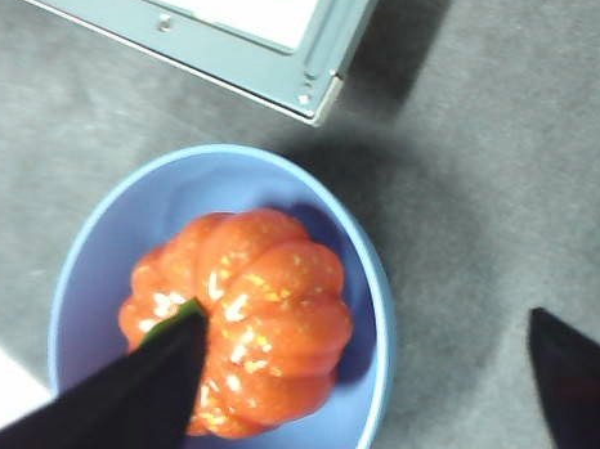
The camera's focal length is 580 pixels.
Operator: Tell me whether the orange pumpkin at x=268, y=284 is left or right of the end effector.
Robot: Left.
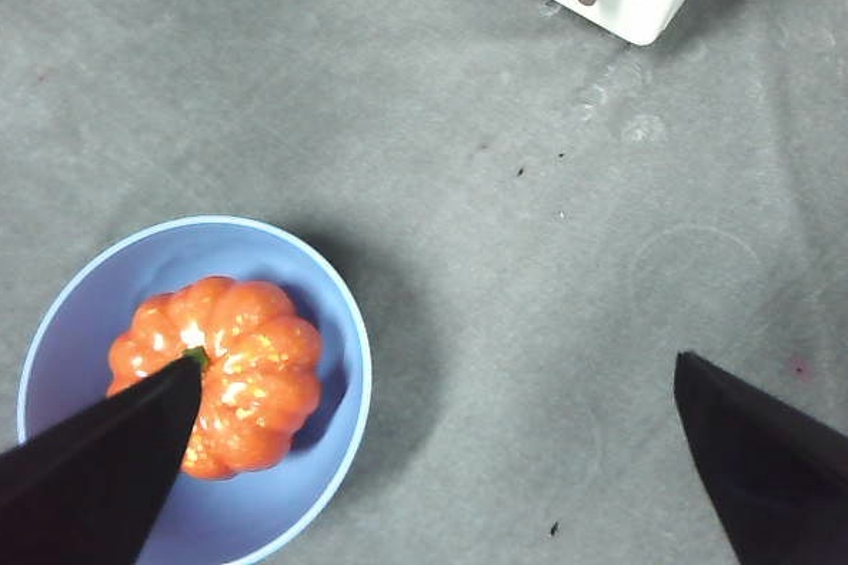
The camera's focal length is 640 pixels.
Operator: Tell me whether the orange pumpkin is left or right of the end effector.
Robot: Left.
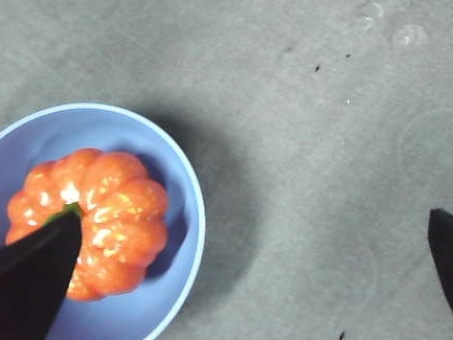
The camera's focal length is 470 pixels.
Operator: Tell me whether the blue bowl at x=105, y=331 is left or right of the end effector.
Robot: Left.
